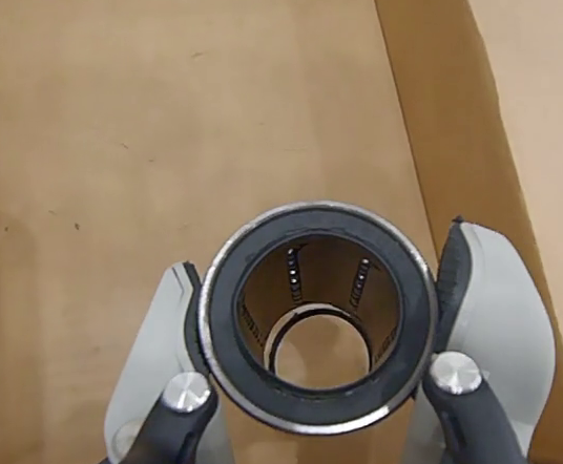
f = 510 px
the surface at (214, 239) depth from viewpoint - 222 mm
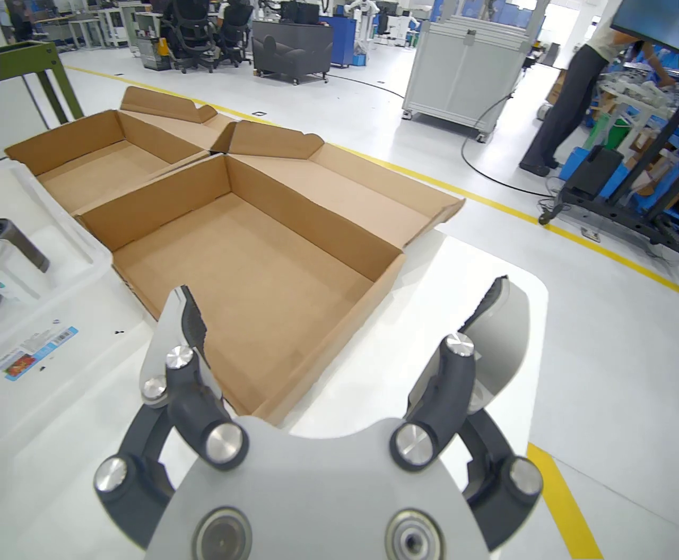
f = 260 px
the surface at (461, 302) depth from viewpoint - 335 mm
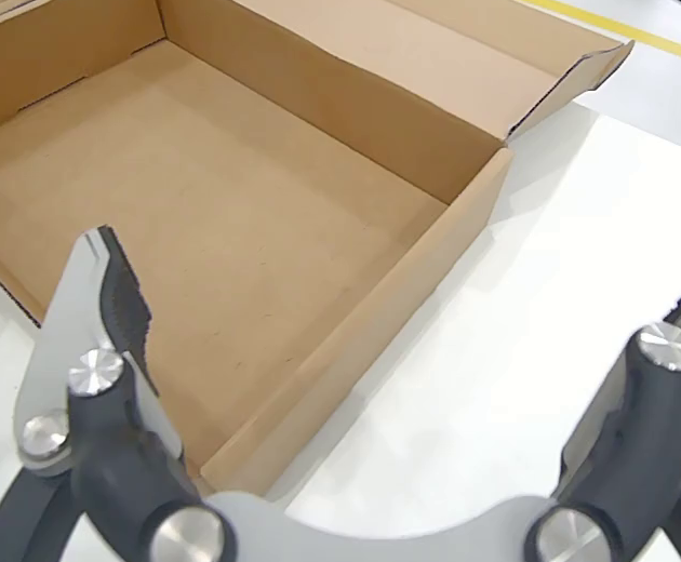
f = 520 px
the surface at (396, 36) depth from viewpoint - 395 mm
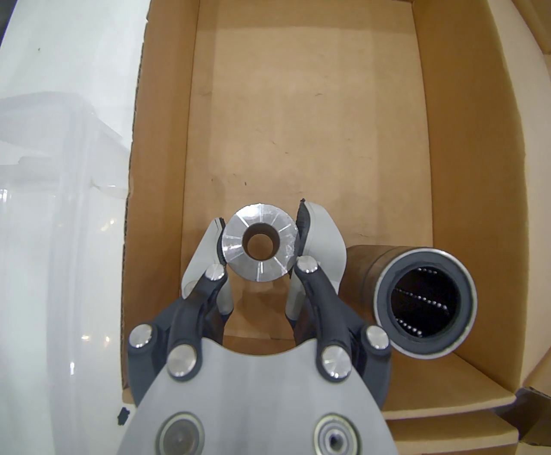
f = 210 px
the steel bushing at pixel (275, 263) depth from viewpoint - 104 mm
